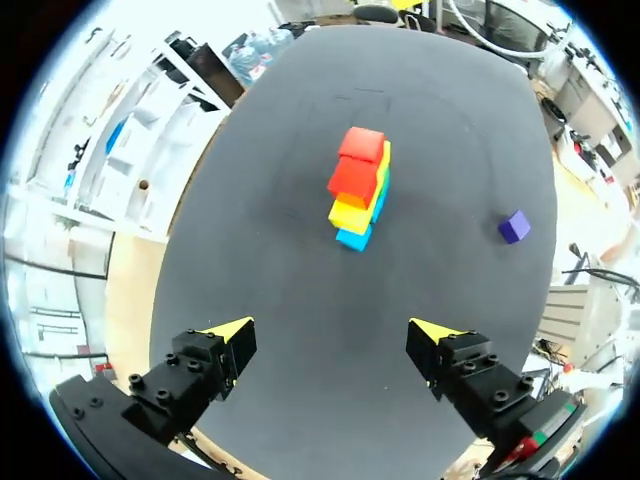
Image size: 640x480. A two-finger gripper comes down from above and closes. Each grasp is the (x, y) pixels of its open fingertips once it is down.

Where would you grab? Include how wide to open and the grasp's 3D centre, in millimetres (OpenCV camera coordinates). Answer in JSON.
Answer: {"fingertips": [[332, 170], [390, 184]], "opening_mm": 56, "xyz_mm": [28, -61, 182]}

